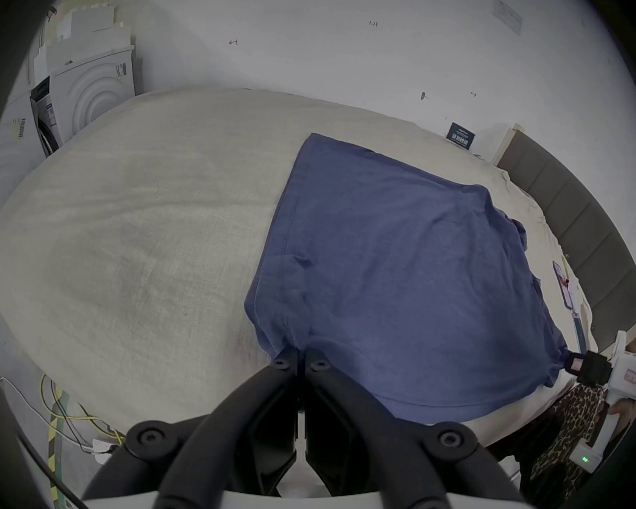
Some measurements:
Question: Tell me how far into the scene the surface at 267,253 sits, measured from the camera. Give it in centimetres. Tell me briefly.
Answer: The surface at 267,253 lies at roughly 22.8 centimetres from the camera.

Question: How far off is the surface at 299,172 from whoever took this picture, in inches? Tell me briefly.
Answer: The z-distance from the camera to the surface at 299,172 is 13.1 inches.

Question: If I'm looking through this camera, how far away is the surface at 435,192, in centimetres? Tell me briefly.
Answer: Measured from the camera, the surface at 435,192 is 40.2 centimetres away.

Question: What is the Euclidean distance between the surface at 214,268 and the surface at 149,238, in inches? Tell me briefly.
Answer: The surface at 214,268 and the surface at 149,238 are 4.0 inches apart.

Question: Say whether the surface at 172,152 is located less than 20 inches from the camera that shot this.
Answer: yes

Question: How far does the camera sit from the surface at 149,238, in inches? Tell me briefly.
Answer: Looking through the camera, the surface at 149,238 is about 8.0 inches away.

